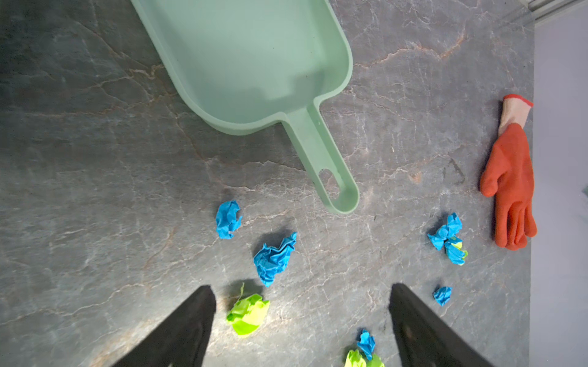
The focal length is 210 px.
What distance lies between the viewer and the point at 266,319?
0.174 m

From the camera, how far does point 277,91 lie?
17.9cm

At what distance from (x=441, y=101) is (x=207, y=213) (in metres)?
0.304

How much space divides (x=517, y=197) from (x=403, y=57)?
0.264 m

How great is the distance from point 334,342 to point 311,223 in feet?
0.372

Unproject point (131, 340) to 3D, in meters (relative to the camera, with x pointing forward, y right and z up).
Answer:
(0.138, -0.111, -0.100)

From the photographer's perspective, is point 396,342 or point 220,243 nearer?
point 396,342

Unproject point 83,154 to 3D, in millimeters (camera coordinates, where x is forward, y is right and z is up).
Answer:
(129, -134, 15)

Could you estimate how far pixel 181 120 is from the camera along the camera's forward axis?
0.492 feet

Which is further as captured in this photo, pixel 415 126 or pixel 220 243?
pixel 415 126

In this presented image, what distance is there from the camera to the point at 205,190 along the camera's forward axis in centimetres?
15.6

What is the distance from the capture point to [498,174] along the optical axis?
29.8 cm

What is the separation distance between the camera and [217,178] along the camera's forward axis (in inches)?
6.28

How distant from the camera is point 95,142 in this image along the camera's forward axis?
0.131m

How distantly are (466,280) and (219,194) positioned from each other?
346 mm

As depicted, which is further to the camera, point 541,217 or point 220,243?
point 541,217

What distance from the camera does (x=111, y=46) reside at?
0.441ft

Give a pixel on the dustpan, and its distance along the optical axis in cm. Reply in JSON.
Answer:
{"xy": [254, 63], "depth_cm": 17.1}
